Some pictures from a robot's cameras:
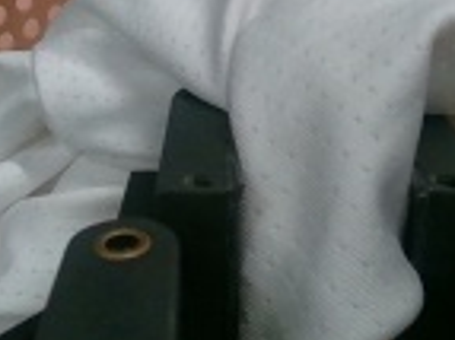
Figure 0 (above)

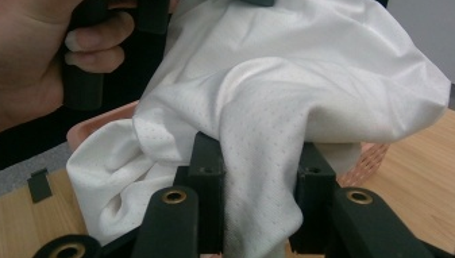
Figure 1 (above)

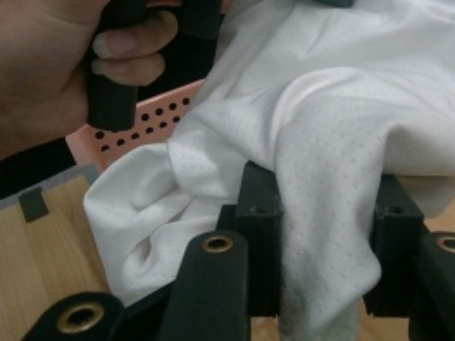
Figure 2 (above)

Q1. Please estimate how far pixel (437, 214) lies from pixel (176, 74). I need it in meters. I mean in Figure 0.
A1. Around 0.044 metres

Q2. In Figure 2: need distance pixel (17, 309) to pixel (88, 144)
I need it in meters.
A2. Around 0.142 metres

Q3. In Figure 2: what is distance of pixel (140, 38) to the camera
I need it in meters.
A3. Around 0.195 metres

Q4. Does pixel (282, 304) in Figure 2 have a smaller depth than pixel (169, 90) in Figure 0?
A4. Yep

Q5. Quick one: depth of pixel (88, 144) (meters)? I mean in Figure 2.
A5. Around 0.353 metres

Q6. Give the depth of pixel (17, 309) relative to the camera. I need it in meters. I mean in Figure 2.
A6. Around 0.313 metres

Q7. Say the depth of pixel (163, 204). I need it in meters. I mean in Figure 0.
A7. Around 0.079 metres

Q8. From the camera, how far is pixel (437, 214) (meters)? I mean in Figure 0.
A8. Around 0.078 metres

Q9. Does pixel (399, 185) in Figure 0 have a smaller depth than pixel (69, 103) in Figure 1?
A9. Yep

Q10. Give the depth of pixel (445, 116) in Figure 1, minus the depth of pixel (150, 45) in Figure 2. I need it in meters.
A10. 0.222 metres

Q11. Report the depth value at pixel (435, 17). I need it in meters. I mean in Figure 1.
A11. Around 1.481 metres

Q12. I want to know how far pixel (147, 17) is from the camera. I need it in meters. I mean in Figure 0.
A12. Around 0.105 metres

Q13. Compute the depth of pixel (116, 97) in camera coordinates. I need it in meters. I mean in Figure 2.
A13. Around 0.211 metres

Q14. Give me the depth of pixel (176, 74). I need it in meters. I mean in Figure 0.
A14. Around 0.103 metres

